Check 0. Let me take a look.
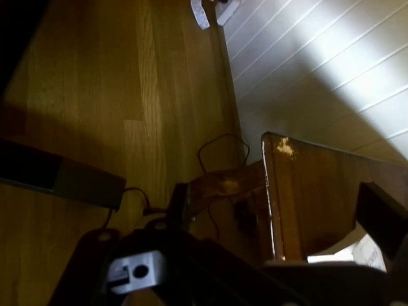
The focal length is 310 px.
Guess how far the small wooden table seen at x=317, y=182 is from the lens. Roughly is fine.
approximately 41 centimeters

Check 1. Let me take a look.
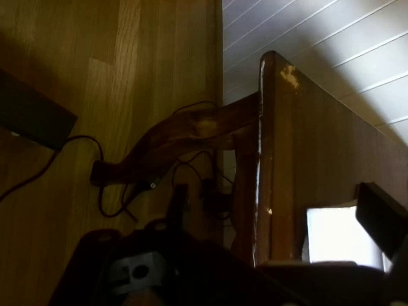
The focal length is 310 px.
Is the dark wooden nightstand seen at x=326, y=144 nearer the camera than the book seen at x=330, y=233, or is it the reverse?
the book

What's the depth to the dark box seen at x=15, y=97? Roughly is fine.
approximately 50 centimeters

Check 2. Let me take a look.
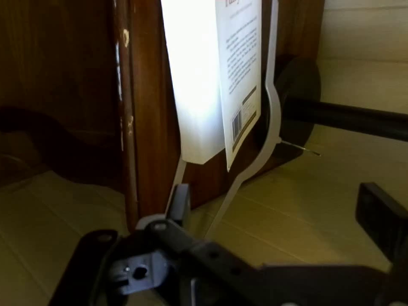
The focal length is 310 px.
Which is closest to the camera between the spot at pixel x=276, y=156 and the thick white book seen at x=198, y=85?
the thick white book seen at x=198, y=85

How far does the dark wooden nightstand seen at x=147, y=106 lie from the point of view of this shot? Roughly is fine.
approximately 30 centimeters

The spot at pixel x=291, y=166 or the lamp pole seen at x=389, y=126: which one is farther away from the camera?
the spot at pixel x=291, y=166

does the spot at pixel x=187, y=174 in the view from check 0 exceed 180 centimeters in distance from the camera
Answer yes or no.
no

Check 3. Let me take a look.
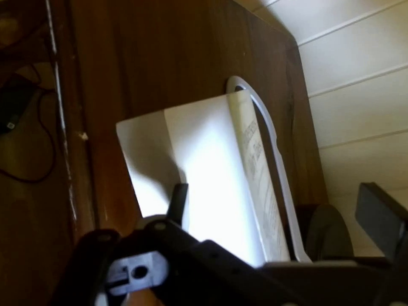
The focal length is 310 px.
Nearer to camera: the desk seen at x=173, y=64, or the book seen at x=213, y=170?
the book

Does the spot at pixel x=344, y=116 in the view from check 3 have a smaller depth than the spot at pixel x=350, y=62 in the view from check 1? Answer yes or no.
yes

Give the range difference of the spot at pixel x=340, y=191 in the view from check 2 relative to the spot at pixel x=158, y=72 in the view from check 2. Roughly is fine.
approximately 27 centimeters

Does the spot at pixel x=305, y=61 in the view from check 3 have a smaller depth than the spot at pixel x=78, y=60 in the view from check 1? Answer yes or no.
yes

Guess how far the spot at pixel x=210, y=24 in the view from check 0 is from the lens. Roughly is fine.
approximately 119 centimeters

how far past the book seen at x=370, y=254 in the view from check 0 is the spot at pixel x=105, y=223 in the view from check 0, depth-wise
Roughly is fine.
approximately 43 centimeters

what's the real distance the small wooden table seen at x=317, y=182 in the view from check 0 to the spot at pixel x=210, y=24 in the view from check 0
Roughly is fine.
approximately 95 centimeters

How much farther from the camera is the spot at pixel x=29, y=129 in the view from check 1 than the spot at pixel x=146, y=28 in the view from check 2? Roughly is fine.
24 centimeters

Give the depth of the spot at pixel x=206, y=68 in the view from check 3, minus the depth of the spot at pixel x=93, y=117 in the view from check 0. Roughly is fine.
-57 centimeters

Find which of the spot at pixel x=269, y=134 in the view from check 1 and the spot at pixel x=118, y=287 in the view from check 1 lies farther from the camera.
the spot at pixel x=269, y=134 in the view from check 1

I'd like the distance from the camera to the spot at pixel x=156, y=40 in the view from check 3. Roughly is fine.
approximately 23 centimeters

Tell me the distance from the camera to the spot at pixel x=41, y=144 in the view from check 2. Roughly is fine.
approximately 55 centimeters

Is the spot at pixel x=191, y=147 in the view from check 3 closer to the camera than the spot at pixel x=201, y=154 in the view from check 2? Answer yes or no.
yes

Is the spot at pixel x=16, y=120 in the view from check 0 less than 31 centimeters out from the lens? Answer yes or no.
no

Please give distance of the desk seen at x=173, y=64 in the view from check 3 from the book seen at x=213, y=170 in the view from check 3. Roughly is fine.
approximately 12 centimeters

